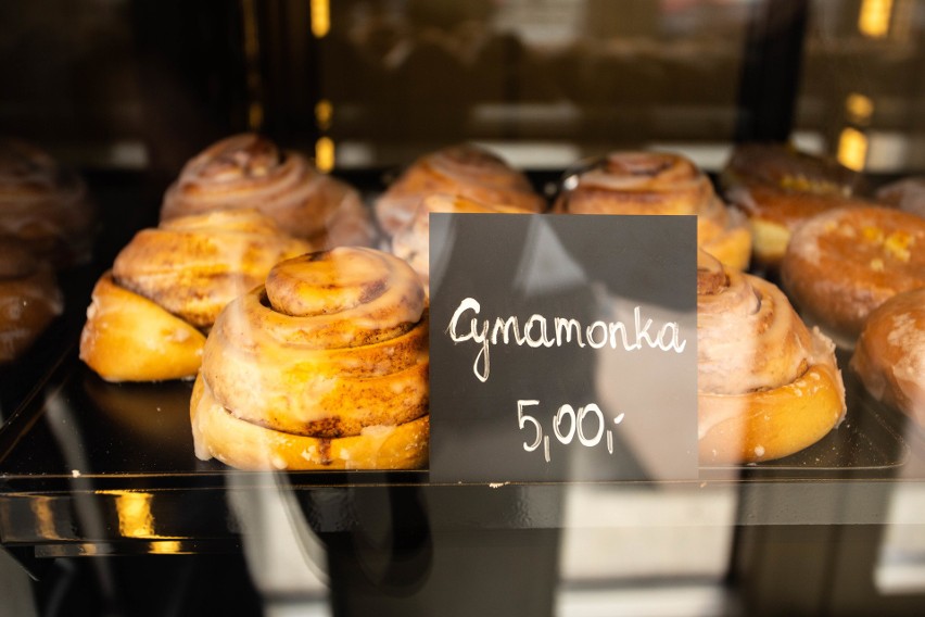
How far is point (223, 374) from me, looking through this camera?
0.509 m

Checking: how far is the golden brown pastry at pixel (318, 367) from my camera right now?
0.493 m

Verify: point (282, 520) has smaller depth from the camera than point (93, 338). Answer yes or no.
yes

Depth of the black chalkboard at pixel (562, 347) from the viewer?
0.475 m

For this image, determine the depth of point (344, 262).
0.520 m

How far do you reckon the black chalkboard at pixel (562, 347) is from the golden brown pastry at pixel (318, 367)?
0.095 m

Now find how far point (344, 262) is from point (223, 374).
0.067 m

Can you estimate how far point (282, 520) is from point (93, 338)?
0.154 m

